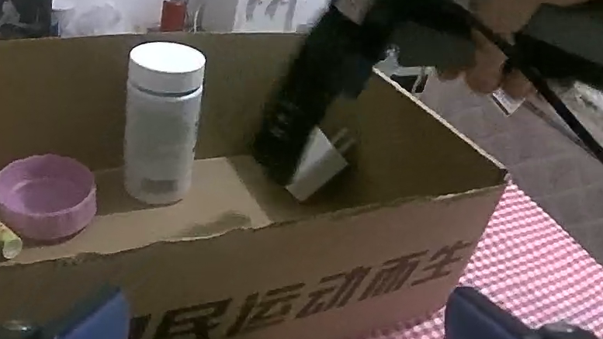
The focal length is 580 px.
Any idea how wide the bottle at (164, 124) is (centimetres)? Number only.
5.1
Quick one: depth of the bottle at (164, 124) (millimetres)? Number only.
382
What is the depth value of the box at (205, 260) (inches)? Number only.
9.4
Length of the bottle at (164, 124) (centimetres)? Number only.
11.7
